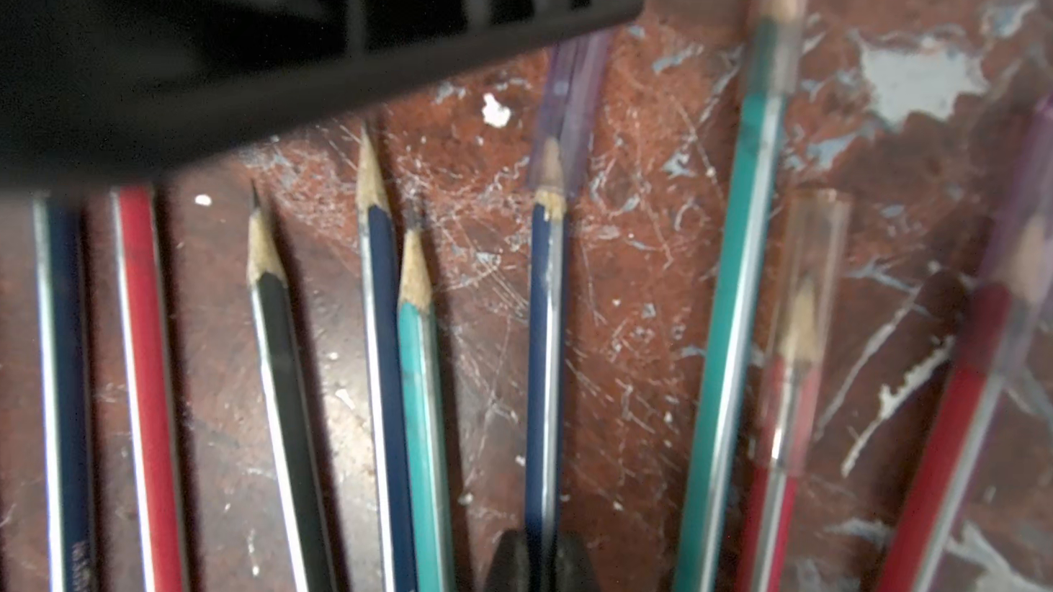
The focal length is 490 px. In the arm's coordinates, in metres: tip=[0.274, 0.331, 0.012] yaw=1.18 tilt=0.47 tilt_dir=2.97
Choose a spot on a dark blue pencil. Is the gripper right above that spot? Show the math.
Dark blue pencil: at (547, 363)
Where the gripper would land: (543, 542)
Gap right in the picture ~ 0.001 m
Gap up in the picture ~ 0.035 m
Picture right, in the arm's axes = (cos(yaw), sin(yaw)) = (cos(1.18), sin(1.18)) = (0.381, 0.925)
Picture up, in the arm's axes = (-sin(yaw), cos(yaw)) = (-0.925, 0.381)
Move = gap right * picture right + gap up * picture up = 0.001 * (0.381, 0.925) + 0.035 * (-0.925, 0.381) = (-0.032, 0.014) m
New position = tip + move = (0.274, 0.331) + (-0.032, 0.014) = (0.242, 0.345) m
Distance to move = sqrt((-0.032)**2 + 0.014**2) = 0.035 m
Lined up (within 0.02 m)? 0.035 >= 0.02, so no
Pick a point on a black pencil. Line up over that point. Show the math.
Black pencil: at (287, 363)
Where the gripper would land: (543, 542)
Gap right in the picture ~ -0.051 m
Gap up in the picture ~ 0.033 m
Picture right, in the arm's axes = (cos(yaw), sin(yaw)) = (cos(1.18), sin(1.18)) = (0.381, 0.925)
Picture up, in the arm's axes = (-sin(yaw), cos(yaw)) = (-0.925, 0.381)
Move = gap right * picture right + gap up * picture up = -0.051 * (0.381, 0.925) + 0.033 * (-0.925, 0.381) = (-0.050, -0.035) m
New position = tip + move = (0.274, 0.331) + (-0.050, -0.035) = (0.224, 0.296) m
Distance to move = sqrt((-0.050)**2 + (-0.035)**2) = 0.061 m
Lined up already (within 0.02 m)? 0.061 >= 0.02, so no
